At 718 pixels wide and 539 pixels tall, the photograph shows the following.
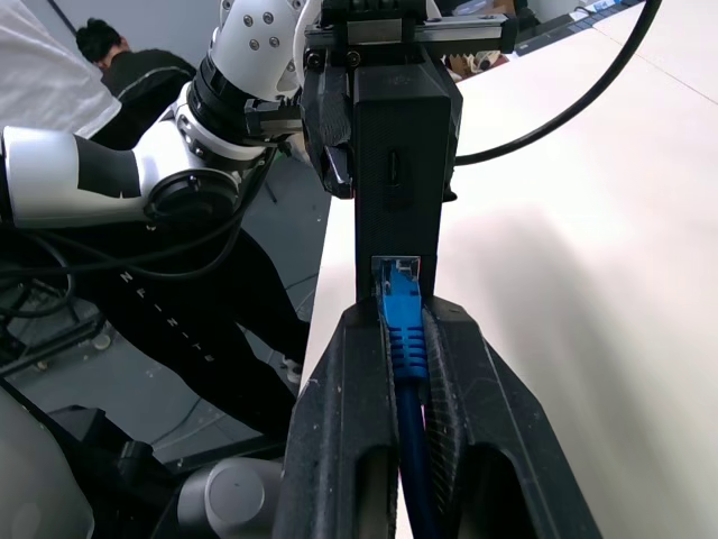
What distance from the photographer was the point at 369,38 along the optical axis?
135 mm

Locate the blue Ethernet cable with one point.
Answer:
[402, 325]

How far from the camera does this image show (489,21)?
0.140 m

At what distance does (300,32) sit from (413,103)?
0.099 meters

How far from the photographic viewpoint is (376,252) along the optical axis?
10.2 centimetres

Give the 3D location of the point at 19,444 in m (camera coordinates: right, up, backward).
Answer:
(-0.215, -0.114, -0.285)

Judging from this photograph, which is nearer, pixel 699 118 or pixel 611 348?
pixel 611 348

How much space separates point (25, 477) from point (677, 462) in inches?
14.67

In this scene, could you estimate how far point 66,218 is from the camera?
278 millimetres

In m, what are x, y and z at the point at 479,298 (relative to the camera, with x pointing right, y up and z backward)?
(0.098, -0.023, -0.343)

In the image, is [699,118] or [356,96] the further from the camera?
[699,118]

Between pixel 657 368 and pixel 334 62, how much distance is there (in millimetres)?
240

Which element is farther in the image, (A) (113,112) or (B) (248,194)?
(A) (113,112)

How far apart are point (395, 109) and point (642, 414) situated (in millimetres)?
229

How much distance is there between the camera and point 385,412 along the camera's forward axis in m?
0.061

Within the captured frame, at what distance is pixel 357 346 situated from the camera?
0.233ft

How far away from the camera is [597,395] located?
0.249 meters

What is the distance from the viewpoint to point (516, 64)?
27.03 inches
